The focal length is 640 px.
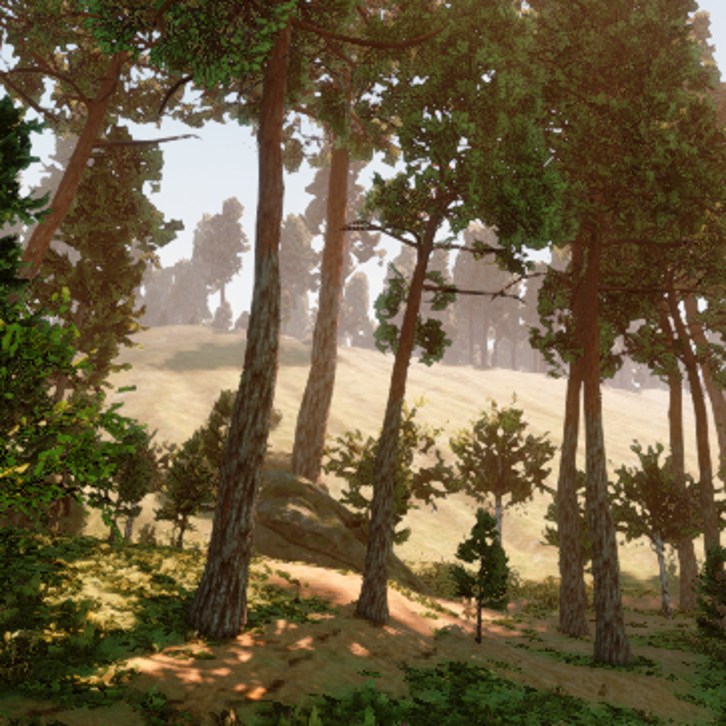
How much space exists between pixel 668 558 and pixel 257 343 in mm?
34503

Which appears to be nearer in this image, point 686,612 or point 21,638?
point 21,638

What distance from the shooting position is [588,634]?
84.1 feet

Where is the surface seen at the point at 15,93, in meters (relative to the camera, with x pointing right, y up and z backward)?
(-23.91, 18.51, -40.89)

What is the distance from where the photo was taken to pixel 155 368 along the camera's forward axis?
6990 centimetres

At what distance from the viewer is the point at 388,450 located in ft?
64.7

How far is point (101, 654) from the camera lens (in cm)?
1159

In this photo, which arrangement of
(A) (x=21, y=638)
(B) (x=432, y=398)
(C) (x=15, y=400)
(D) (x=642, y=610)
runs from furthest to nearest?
1. (B) (x=432, y=398)
2. (D) (x=642, y=610)
3. (C) (x=15, y=400)
4. (A) (x=21, y=638)

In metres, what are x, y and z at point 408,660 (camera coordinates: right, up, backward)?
(0.98, -6.83, -15.97)

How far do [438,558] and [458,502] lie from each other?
9.96m

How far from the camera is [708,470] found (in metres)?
28.2

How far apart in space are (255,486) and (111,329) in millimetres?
23897

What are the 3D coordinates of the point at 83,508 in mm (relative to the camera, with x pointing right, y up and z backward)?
(-13293, -6714, -30577)

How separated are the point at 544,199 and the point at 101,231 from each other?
86.1 feet

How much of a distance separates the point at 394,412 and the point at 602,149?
13842 millimetres

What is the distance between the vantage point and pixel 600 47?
76.7 feet

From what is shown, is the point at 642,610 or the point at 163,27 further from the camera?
the point at 642,610

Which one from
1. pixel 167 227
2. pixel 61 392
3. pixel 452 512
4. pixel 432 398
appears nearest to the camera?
pixel 61 392

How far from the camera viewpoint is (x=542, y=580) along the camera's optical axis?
1451 inches

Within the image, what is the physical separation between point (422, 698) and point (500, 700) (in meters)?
2.45

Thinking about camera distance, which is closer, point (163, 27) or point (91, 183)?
point (163, 27)

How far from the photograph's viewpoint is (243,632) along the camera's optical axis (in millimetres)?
14451

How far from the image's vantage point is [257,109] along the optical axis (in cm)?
2459
